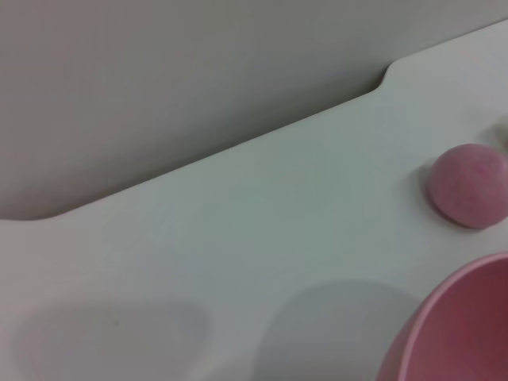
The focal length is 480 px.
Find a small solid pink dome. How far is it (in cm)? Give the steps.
Pixel: (468, 182)
Edge pixels: (467, 144), (467, 226)
Span in the image = 226 − 144 = 82 px
True span ≈ 6.2 cm
Distance = focal length × true span ÷ span in the image = 480 × 6.2 ÷ 82 = 36.3 cm
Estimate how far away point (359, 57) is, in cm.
44.4
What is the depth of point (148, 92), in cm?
32.1
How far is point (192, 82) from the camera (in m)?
0.34
